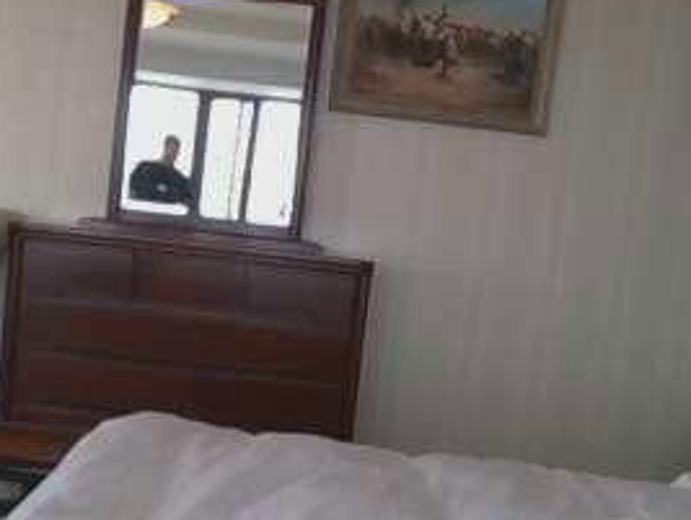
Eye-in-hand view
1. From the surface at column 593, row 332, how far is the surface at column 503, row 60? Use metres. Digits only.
1.062
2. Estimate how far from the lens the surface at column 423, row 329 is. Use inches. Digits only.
149.6
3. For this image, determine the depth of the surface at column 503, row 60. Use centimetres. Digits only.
376.6
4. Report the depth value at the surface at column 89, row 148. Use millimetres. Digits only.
3669
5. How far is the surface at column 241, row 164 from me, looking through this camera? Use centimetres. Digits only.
369.1
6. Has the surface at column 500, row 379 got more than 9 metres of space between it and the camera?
no
